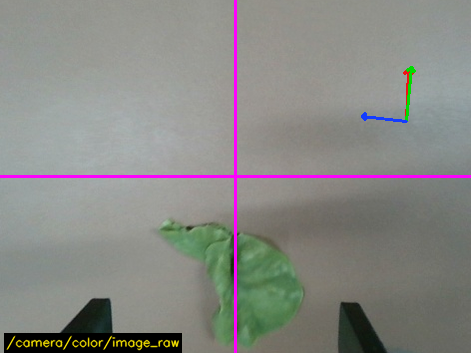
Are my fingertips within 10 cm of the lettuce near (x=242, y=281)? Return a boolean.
false
